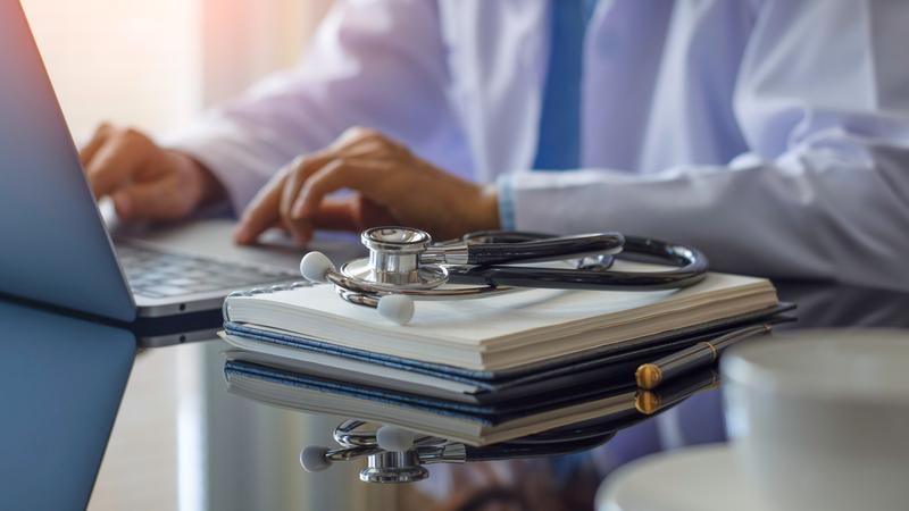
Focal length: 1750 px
Operator: Is it the pen at (692, 357) or the laptop keyboard that's farther from the camera?
(1) the pen
(2) the laptop keyboard
Robot: (2) the laptop keyboard
Operator: Of the surface at (756, 403) and the surface at (32, 69), which has the smaller depth?
(1) the surface at (756, 403)
(2) the surface at (32, 69)
Robot: (1) the surface at (756, 403)
Operator: How distant is the surface at (318, 438) from the blue notebook at (477, 380)?
(1) 66 mm
(2) 124 mm
Robot: (1) 66 mm
Operator: Can you tell me which is farther away, the blue notebook at (477, 380) or the surface at (743, 264)?
(1) the blue notebook at (477, 380)
(2) the surface at (743, 264)
Robot: (2) the surface at (743, 264)
